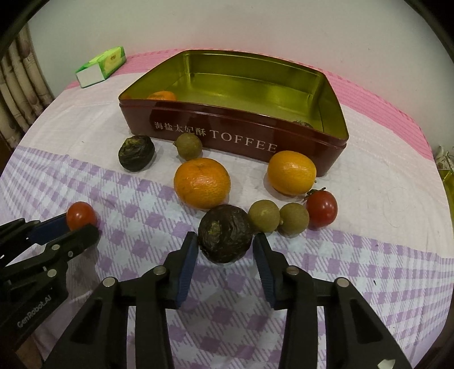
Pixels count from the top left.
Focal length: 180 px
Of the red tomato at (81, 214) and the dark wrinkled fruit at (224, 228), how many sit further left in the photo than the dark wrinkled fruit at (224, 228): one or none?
one
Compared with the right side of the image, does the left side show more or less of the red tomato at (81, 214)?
more
